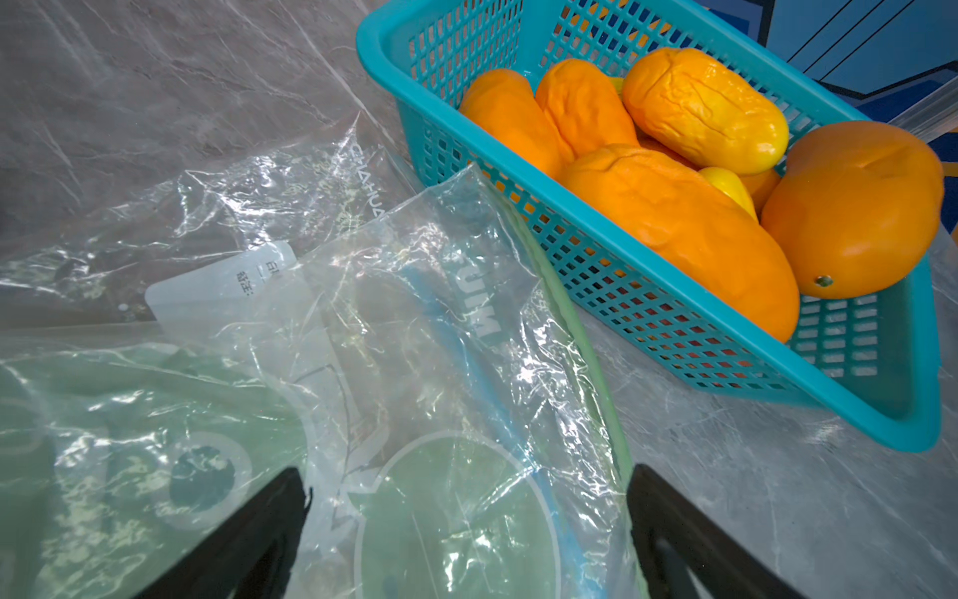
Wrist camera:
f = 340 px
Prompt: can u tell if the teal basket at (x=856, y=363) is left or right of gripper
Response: right

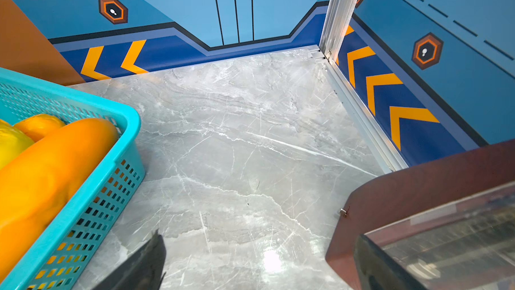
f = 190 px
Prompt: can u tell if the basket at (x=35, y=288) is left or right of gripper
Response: left

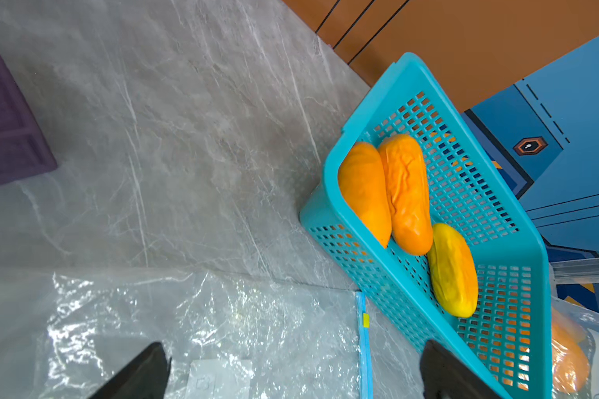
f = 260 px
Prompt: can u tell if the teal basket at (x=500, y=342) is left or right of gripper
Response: right

